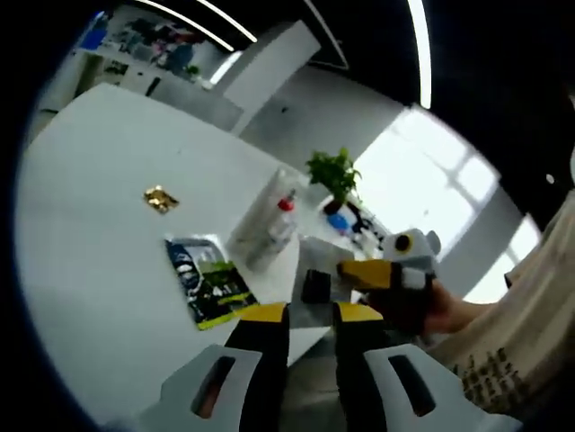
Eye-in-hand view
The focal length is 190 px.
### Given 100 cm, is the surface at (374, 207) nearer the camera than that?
No.

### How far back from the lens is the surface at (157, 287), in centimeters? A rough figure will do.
18 cm.

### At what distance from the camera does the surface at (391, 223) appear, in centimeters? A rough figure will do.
228 cm.

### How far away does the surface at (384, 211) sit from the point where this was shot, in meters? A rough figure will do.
2.32 m.

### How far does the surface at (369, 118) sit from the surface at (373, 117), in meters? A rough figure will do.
0.06 m.

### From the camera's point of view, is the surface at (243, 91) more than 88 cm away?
Yes.

